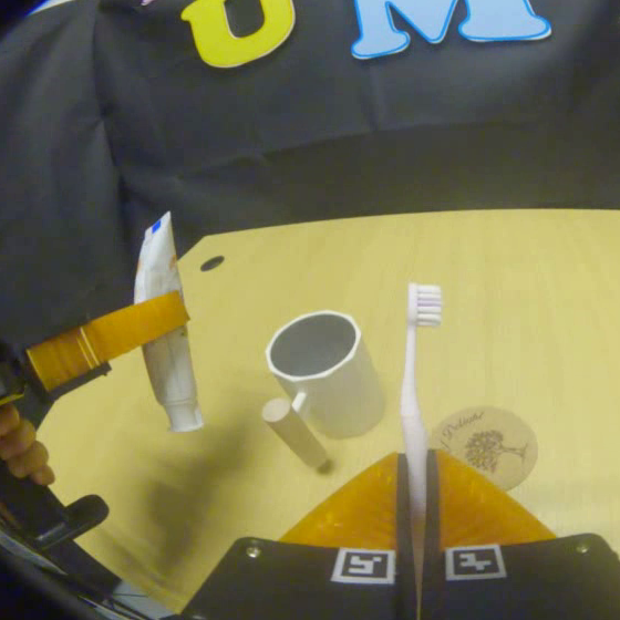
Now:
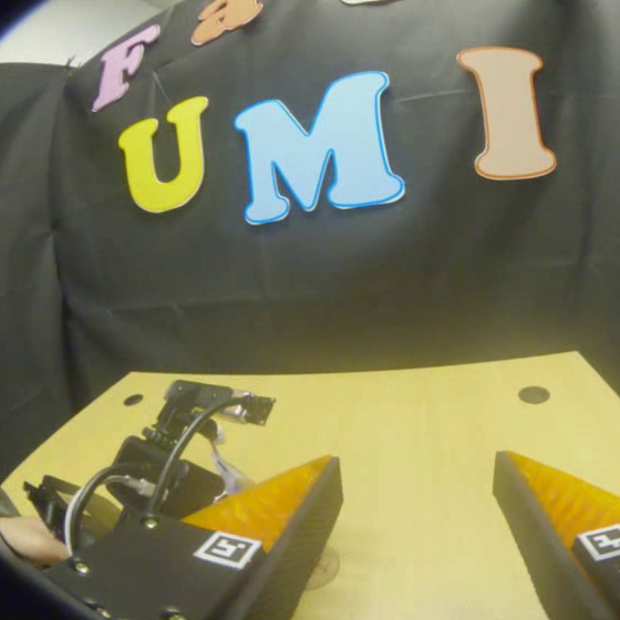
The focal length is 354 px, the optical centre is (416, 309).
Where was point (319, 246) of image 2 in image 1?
[447, 76]
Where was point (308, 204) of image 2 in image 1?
[434, 36]
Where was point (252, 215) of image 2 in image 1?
[361, 50]
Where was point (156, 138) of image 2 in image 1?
[230, 3]
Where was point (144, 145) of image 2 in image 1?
[215, 11]
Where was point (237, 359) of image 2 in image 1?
[335, 204]
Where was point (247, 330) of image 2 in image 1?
[351, 172]
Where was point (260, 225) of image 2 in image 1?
[371, 59]
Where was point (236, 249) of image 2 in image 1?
[339, 85]
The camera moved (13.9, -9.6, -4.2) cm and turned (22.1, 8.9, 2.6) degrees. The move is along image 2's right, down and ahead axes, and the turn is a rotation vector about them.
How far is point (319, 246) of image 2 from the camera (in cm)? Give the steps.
Match in image 1: (447, 76)
Lens distortion: too large to triangulate
Depth ≈ 67.7 cm
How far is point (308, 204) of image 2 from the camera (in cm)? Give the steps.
Match in image 1: (434, 36)
Lens distortion: too large to triangulate
Depth ≈ 65.5 cm
